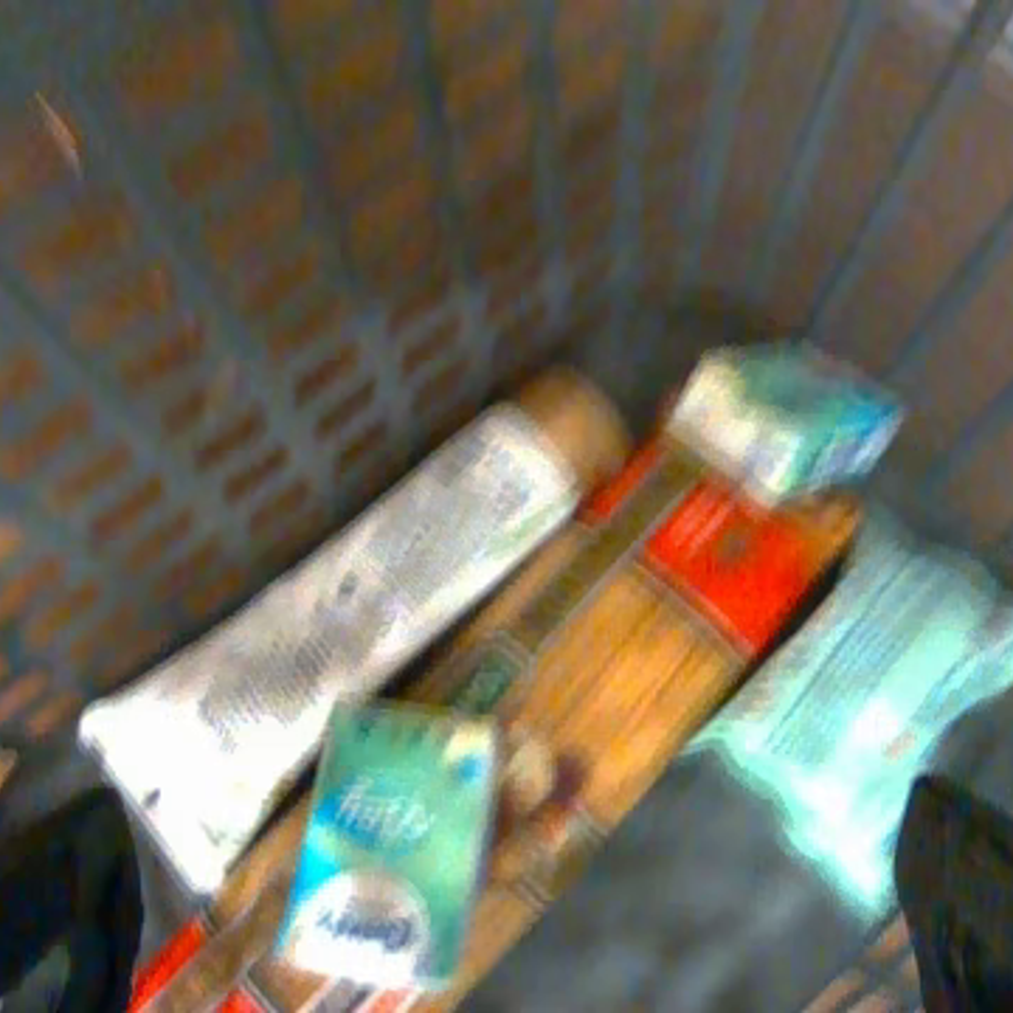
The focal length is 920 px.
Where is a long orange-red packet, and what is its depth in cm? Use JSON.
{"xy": [648, 634], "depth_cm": 31.2}
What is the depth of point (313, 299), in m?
0.259
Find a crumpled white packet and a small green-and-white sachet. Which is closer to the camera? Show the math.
Crumpled white packet: at (350, 609), depth ≈ 32.1 cm
Small green-and-white sachet: at (386, 842), depth ≈ 26.3 cm
Compare the depths: 26.3 < 32.1
Answer: small green-and-white sachet
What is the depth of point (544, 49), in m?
0.250
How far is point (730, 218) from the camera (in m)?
0.350
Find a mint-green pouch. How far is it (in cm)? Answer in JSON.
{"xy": [890, 690], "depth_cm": 30.1}
